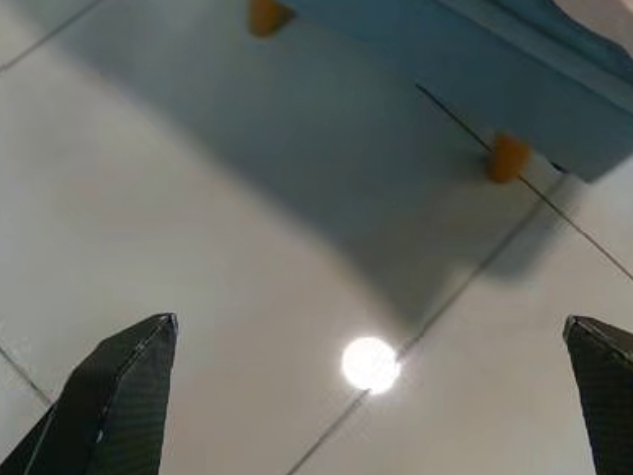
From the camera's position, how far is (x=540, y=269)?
842mm

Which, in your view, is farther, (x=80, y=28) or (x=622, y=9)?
(x=80, y=28)

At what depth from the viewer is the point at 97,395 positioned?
0.270 ft

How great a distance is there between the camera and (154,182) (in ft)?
2.751

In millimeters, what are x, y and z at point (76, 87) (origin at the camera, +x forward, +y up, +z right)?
(859, 192, -309)

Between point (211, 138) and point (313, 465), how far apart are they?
421mm

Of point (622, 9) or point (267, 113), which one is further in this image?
point (267, 113)

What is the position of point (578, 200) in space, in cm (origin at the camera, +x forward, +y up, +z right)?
(87.4, 4.9, 34.3)

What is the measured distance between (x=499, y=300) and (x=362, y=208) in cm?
20.6

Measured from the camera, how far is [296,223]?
839mm

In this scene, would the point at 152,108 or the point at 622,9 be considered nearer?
the point at 622,9

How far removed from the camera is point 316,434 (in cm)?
74.8

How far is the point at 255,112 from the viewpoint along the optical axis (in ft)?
2.866

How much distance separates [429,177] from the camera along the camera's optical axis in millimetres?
868

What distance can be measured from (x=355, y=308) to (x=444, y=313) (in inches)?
4.29

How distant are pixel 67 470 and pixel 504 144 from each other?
81.4 cm

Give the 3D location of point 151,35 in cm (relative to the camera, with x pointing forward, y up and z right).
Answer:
(88.5, 26.7, -21.8)

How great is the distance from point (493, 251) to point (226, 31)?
1.488 feet

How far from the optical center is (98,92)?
86.1 cm

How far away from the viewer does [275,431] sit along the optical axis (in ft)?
2.443

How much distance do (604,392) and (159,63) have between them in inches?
33.65
